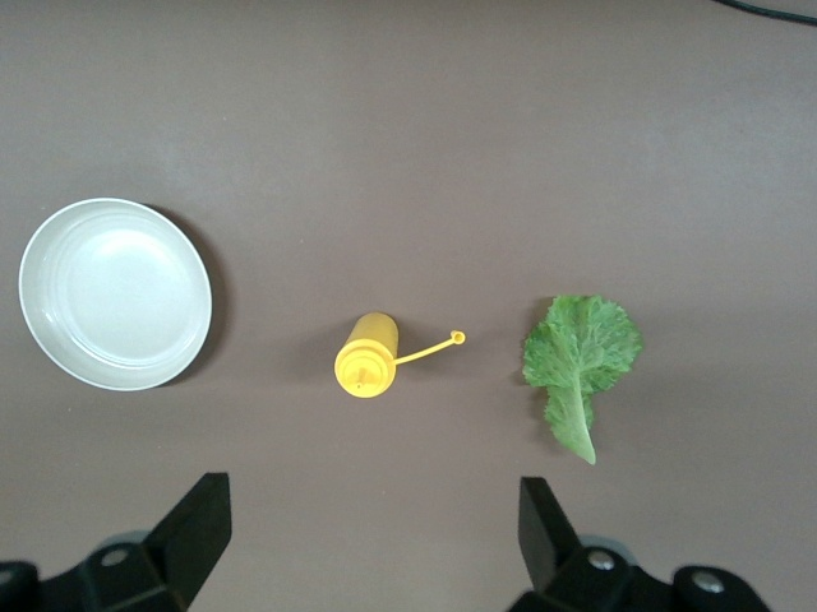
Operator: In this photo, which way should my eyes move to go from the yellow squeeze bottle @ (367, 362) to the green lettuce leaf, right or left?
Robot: right
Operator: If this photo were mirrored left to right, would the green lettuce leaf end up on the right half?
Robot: no
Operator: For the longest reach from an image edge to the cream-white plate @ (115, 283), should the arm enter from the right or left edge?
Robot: right
